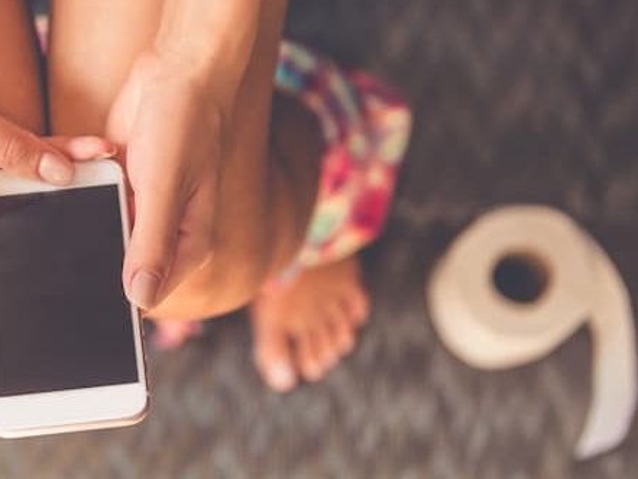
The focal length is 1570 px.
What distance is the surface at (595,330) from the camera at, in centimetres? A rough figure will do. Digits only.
97
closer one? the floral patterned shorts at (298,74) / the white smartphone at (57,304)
white smartphone
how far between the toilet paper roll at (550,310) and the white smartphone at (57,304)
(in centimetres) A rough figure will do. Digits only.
32
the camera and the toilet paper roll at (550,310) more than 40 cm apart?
Yes
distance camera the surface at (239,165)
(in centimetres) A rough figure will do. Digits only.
78
